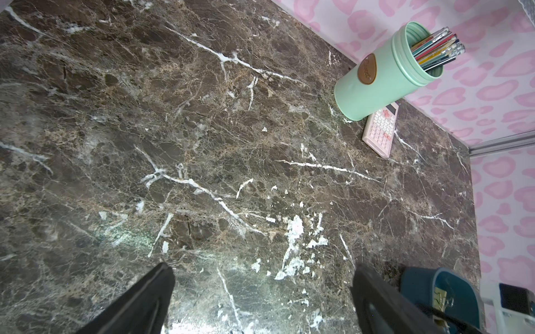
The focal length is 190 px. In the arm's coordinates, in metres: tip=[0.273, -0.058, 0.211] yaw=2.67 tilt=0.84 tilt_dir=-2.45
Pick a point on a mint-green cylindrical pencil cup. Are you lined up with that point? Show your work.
Mint-green cylindrical pencil cup: at (376, 84)
Going straight down, the gripper lands at: (205, 241)
Gap right in the picture ≈ 0.278 m
Gap up in the picture ≈ 0.260 m
Picture right, in the arm's axes = (cos(yaw), sin(yaw)) = (cos(2.67), sin(2.67)) = (-0.891, 0.454)
Picture up, in the arm's axes = (-sin(yaw), cos(yaw)) = (-0.454, -0.891)
Move = gap right · picture right + gap up · picture up = 0.278 · (-0.891, 0.454) + 0.260 · (-0.454, -0.891) = (-0.366, -0.105) m
Goal = tip + move = (0.273, -0.058) + (-0.366, -0.105) = (-0.093, -0.163) m
Distance to move = √((-0.366)² + (-0.105)²) = 0.381 m
Lined up (within 0.02 m)? 0.381 ≥ 0.02, so no
